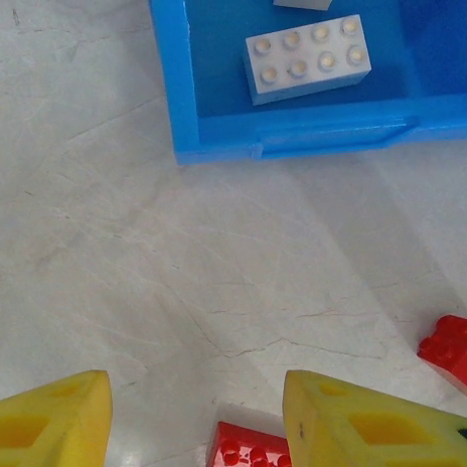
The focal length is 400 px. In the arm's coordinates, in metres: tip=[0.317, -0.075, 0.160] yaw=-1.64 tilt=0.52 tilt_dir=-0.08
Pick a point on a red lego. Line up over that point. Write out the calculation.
Red lego: pixel (251, 457)
Spot straight below the gripper: (193, 318)
Gap right in the picture ≈ 0.031 m
Gap up in the picture ≈ -0.074 m
Picture right, in the arm's axes = (cos(yaw), sin(yaw)) = (cos(-1.64), sin(-1.64)) = (-0.069, -0.998)
Picture up, in the arm's axes = (-sin(yaw), cos(yaw)) = (0.998, -0.069)
Move = gap right × picture right + gap up × picture up = 0.031 × (-0.069, -0.998) + (-0.074) × (0.998, -0.069) = (-0.076, -0.026) m
New position = tip + move = (0.317, -0.075) + (-0.076, -0.026) = (0.241, -0.101) m
Distance to move = √((-0.076)² + (-0.026)²) = 0.080 m
Already lined up (within 0.02 m)? 0.080 ≥ 0.02, so no
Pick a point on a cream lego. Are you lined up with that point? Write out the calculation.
Cream lego: pixel (308, 57)
Spot straight below the gripper: (193, 318)
Gap right in the picture ≈ 0.062 m
Gap up in the picture ≈ 0.143 m
Picture right, in the arm's axes = (cos(yaw), sin(yaw)) = (cos(-1.64), sin(-1.64)) = (-0.069, -0.998)
Picture up, in the arm's axes = (-sin(yaw), cos(yaw)) = (0.998, -0.069)
Move = gap right × picture right + gap up × picture up = 0.062 × (-0.069, -0.998) + 0.143 × (0.998, -0.069) = (0.138, -0.072) m
New position = tip + move = (0.317, -0.075) + (0.138, -0.072) = (0.455, -0.147) m
Distance to move = √(0.138² + (-0.072)²) = 0.156 m
Lined up (within 0.02 m)? 0.156 ≥ 0.02, so no
